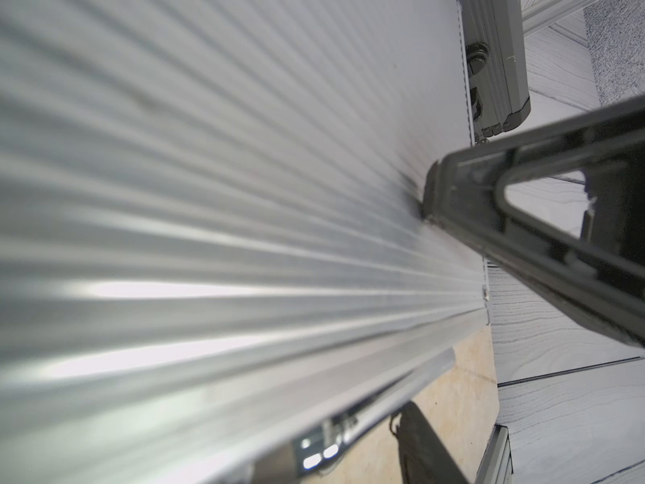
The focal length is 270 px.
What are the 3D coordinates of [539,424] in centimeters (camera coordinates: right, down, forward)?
(37.9, 29.8, 44.0)

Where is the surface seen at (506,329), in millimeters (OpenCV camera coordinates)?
(330, 147, 460)

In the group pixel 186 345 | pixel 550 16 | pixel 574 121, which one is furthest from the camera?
pixel 550 16

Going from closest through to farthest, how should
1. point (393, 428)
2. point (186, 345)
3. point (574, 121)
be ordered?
1. point (186, 345)
2. point (574, 121)
3. point (393, 428)

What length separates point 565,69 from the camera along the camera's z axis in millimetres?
467

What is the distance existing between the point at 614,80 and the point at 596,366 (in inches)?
18.78

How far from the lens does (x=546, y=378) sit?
452mm

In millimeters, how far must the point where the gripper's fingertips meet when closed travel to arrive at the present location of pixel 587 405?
618

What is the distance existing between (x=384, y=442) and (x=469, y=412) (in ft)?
0.65

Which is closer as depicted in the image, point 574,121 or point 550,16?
point 574,121

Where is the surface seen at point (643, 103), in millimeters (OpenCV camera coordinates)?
(63, -26, 49)

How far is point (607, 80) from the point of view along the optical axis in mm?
454

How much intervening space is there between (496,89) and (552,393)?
485 millimetres

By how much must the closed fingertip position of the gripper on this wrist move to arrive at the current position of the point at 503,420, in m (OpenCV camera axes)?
(0.306, 0.236, 0.346)

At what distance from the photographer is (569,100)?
460 mm

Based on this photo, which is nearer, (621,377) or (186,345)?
(186,345)

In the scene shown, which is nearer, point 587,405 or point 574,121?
point 574,121

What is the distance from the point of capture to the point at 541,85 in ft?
1.50

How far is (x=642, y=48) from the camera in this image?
0.42m

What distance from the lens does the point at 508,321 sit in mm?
461

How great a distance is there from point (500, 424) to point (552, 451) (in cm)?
10.4

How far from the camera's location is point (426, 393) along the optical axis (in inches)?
8.17

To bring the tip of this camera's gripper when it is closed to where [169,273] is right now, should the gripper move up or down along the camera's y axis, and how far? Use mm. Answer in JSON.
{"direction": "up", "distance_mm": 49}

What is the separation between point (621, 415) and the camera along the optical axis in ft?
1.42

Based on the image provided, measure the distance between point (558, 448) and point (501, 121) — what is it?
52.1 centimetres

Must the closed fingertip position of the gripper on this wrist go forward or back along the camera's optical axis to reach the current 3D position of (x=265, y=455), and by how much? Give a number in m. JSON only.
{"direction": "back", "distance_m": 0.055}

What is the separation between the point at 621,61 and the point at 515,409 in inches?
23.35
